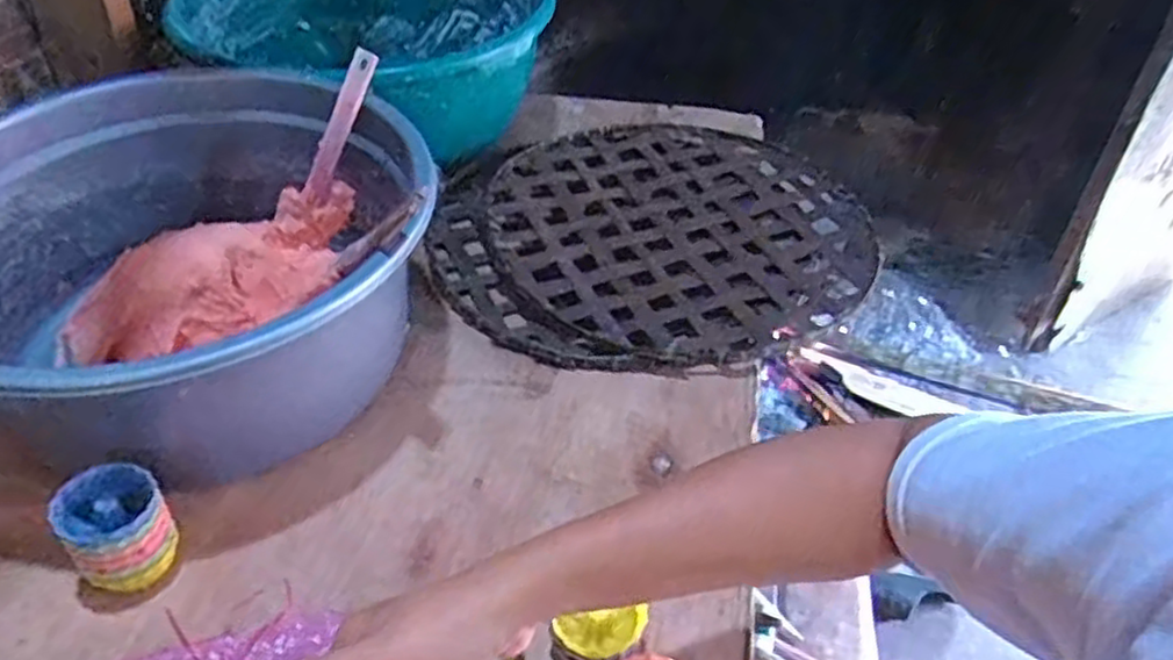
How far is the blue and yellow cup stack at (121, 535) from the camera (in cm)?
56.7
